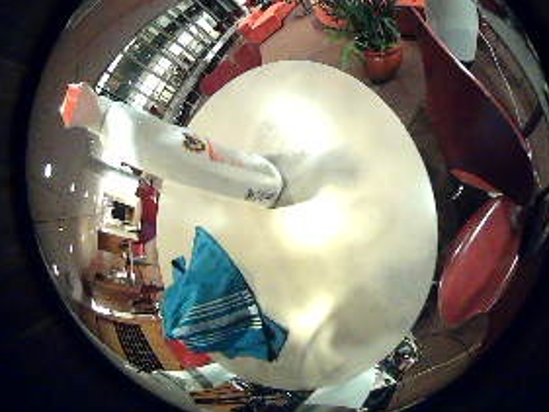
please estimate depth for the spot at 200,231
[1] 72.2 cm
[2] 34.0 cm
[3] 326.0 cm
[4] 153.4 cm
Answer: [2] 34.0 cm
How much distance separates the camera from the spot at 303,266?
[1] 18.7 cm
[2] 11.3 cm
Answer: [1] 18.7 cm
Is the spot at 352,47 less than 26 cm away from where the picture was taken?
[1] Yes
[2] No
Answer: [2] No
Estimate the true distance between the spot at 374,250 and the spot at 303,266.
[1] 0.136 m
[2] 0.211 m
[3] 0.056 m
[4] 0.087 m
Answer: [4] 0.087 m
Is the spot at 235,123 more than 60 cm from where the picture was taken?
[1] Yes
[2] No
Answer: [2] No
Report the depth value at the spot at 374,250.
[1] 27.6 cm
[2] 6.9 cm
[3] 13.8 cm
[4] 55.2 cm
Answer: [3] 13.8 cm
